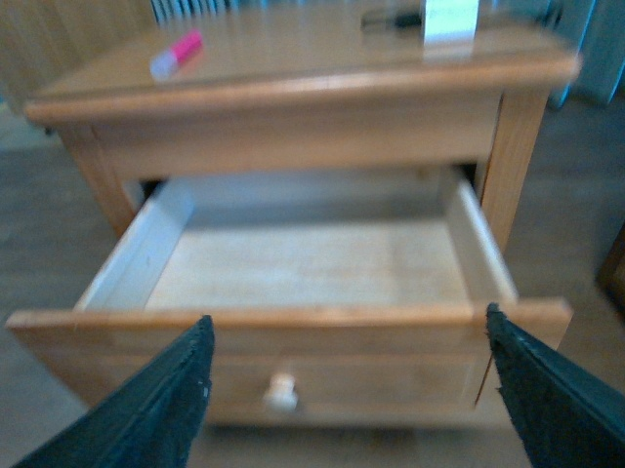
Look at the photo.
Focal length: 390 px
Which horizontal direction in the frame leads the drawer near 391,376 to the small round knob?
left
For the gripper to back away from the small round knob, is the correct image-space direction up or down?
up
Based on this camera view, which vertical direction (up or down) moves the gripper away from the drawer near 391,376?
up
